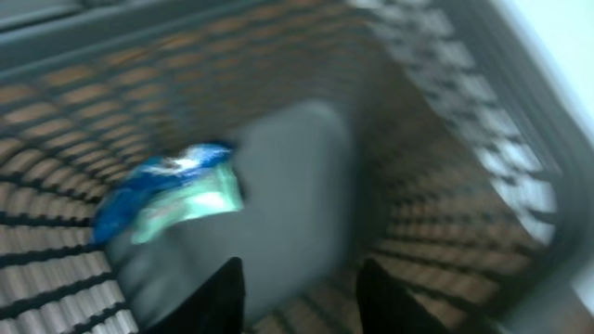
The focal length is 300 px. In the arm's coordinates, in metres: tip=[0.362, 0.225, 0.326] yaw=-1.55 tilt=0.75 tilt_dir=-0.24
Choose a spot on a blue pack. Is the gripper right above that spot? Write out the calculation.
Blue pack: at (161, 174)
Where the gripper would land: (239, 254)
Offset right in the image ~ -0.094 m
Offset up in the image ~ 0.086 m
Image right, in the arm's axes = (cos(yaw), sin(yaw)) = (cos(-1.55), sin(-1.55)) = (0.021, -1.000)
Image up, in the arm's axes = (-sin(yaw), cos(yaw)) = (1.000, 0.021)
Move = offset right * image right + offset up * image up = -0.094 * (0.021, -1.000) + 0.086 * (1.000, 0.021) = (0.084, 0.096) m
Target = tip + move = (0.362, 0.225) + (0.084, 0.096) = (0.446, 0.321) m
Distance to move = sqrt(0.084**2 + 0.096**2) = 0.128 m
Lined up (within 0.02 m)? 0.128 >= 0.02, so no
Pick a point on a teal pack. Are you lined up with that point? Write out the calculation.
Teal pack: at (209, 198)
Where the gripper would land: (239, 254)
Offset right in the image ~ -0.041 m
Offset up in the image ~ 0.065 m
Image right, in the arm's axes = (cos(yaw), sin(yaw)) = (cos(-1.55), sin(-1.55)) = (0.021, -1.000)
Image up, in the arm's axes = (-sin(yaw), cos(yaw)) = (1.000, 0.021)
Move = offset right * image right + offset up * image up = -0.041 * (0.021, -1.000) + 0.065 * (1.000, 0.021) = (0.064, 0.042) m
Target = tip + move = (0.362, 0.225) + (0.064, 0.042) = (0.426, 0.267) m
Distance to move = sqrt(0.064**2 + 0.042**2) = 0.077 m
Lined up (within 0.02 m)? 0.077 >= 0.02, so no
